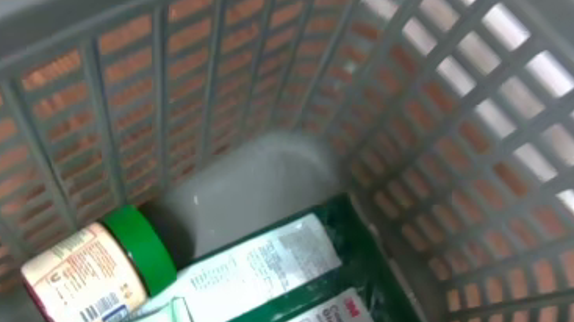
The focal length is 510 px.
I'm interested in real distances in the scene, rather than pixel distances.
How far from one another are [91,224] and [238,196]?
129 mm

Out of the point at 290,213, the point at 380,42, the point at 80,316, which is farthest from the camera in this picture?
the point at 290,213

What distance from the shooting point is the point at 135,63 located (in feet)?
0.801

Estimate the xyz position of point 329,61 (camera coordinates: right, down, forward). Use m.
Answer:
(0.030, -0.072, 0.379)

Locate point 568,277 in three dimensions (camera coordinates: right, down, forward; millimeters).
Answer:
(172, 72, 318)

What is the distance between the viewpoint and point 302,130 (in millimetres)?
452

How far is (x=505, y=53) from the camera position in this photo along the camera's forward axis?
0.966ft

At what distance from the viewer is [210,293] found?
1.242ft

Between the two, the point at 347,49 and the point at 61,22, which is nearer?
the point at 61,22

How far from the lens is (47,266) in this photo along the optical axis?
30.5 cm

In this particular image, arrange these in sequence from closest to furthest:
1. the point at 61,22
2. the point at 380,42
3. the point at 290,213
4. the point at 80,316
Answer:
the point at 61,22, the point at 80,316, the point at 380,42, the point at 290,213

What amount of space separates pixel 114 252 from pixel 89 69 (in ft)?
0.454

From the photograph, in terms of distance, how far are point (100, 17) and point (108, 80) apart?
0.041 metres

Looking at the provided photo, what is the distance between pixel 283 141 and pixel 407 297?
169mm

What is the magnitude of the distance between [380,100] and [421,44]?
6.0 cm

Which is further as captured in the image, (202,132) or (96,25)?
(202,132)

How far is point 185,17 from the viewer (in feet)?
0.802

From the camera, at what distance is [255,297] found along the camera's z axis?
0.385 metres

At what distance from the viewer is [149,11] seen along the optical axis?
0.733ft

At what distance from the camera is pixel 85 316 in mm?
303

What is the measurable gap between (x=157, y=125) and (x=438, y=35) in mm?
181

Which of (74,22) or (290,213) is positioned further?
(290,213)

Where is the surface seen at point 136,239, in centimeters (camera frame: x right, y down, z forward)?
(-9.9, 5.2, 32.7)
